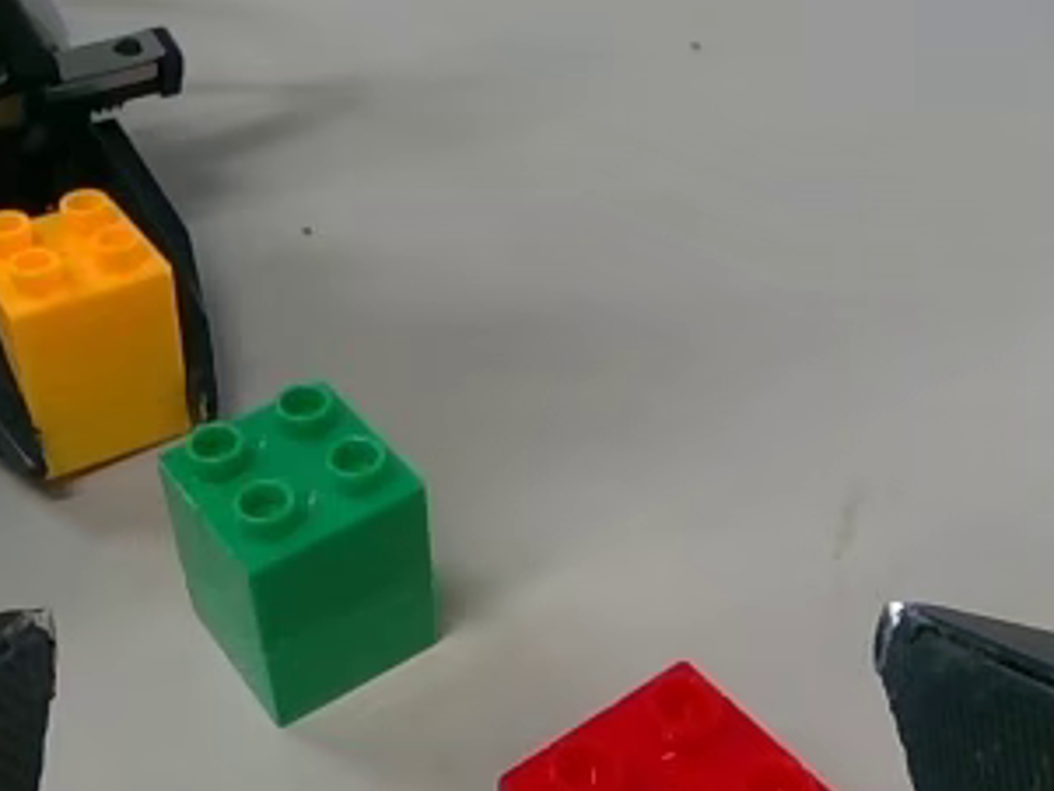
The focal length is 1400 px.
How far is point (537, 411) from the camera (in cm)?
26.8
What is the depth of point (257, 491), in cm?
20.3
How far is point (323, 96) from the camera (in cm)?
36.0
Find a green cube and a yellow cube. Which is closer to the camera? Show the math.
Green cube: at (302, 519), depth ≈ 20.2 cm
Yellow cube: at (78, 292), depth ≈ 24.3 cm
Comparison: 20.2 < 24.3
Closer: green cube
